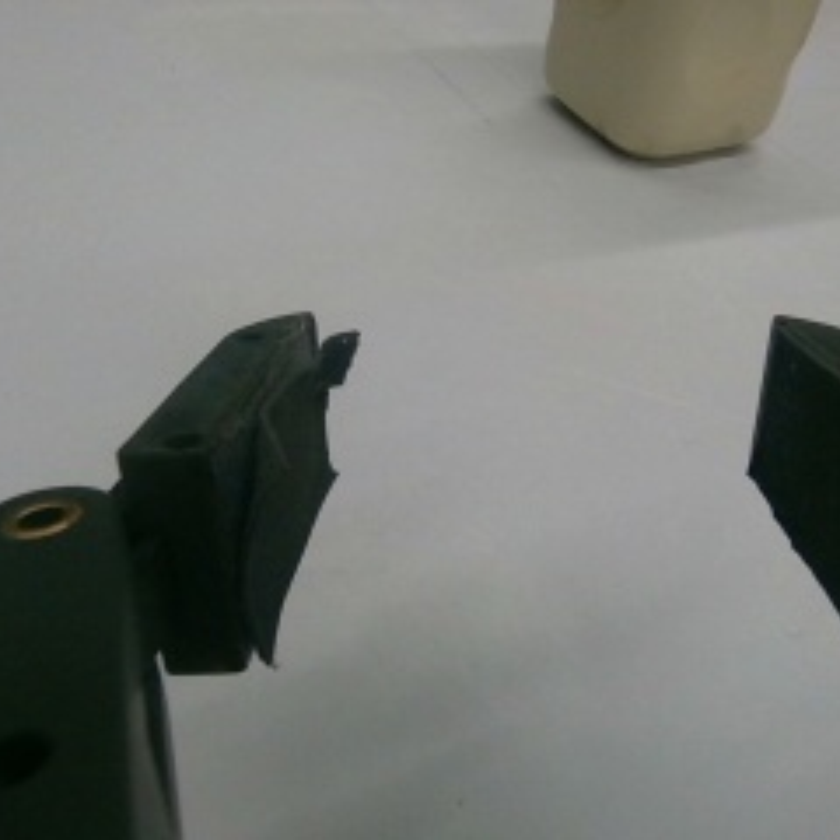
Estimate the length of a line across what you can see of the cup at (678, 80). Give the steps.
True span ~ 9.4 cm
Endpoints: (547, 80), (785, 80)
Apparent span = 785 - 547 = 238 px
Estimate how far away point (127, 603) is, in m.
0.064
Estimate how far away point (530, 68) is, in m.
0.359
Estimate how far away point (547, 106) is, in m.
0.332
